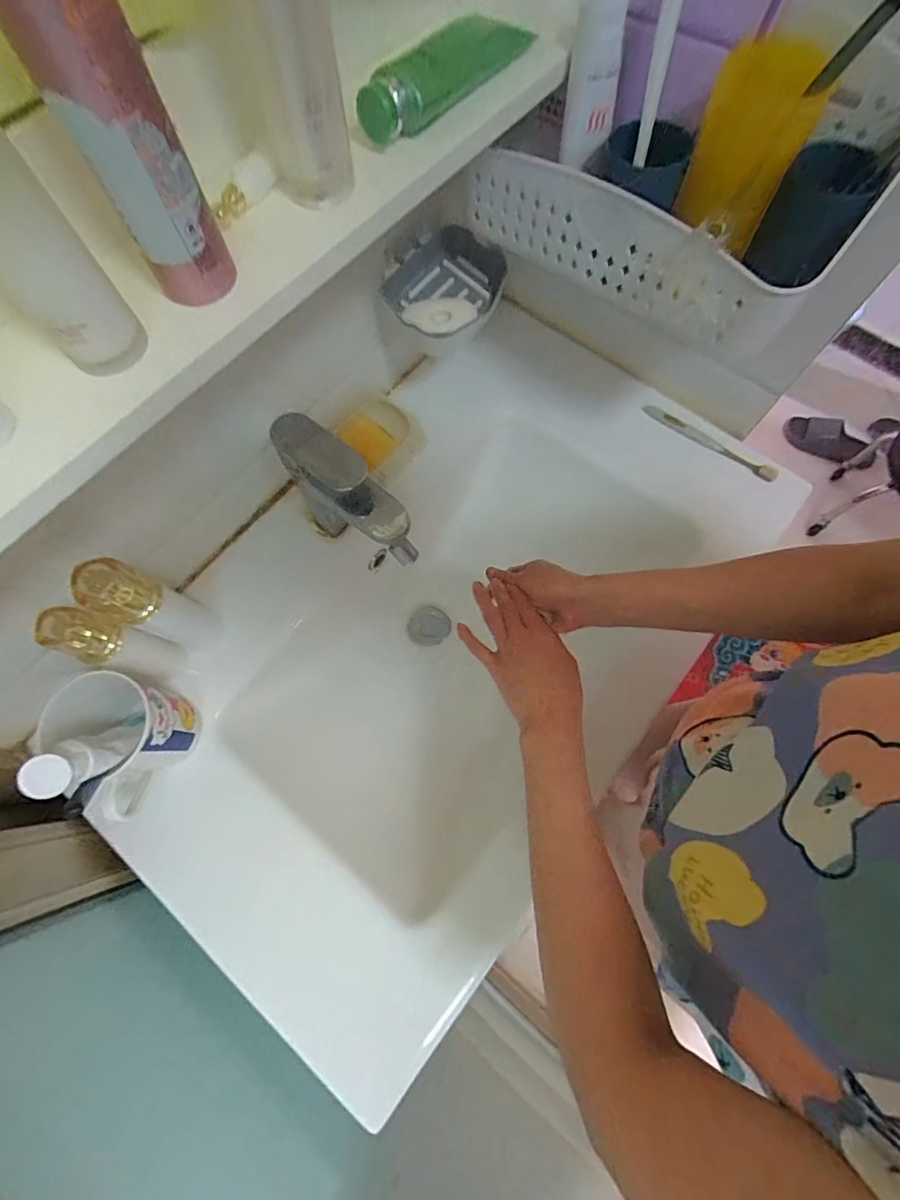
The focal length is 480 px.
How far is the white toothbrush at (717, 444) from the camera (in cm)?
63.3
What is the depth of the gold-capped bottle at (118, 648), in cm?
45.9
